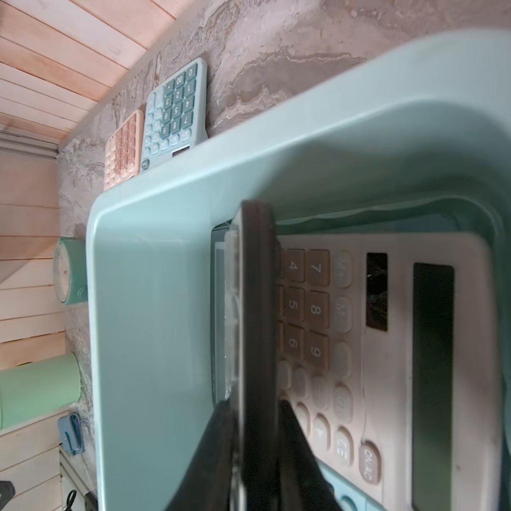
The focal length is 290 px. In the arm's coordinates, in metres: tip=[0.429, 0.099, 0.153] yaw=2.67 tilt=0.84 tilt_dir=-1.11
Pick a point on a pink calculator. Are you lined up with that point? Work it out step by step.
Pink calculator: pixel (372, 331)
Going straight down, the gripper lands at: (346, 357)
Gap right in the image: about 0.014 m
Gap up in the image: about 0.015 m
Image right, in the arm's axes = (cos(yaw), sin(yaw)) = (cos(2.67), sin(2.67)) = (-0.891, 0.454)
Image up, in the arm's axes = (-sin(yaw), cos(yaw)) = (-0.454, -0.891)
Move = gap right * image right + gap up * image up = 0.014 * (-0.891, 0.454) + 0.015 * (-0.454, -0.891) = (-0.019, -0.007) m
New position = tip + move = (0.429, 0.099) + (-0.019, -0.007) = (0.410, 0.092) m
Distance to move = sqrt((-0.019)^2 + (-0.007)^2) = 0.02025 m
Lined up (within 0.02 m)? 0.02025 >= 0.02, so no
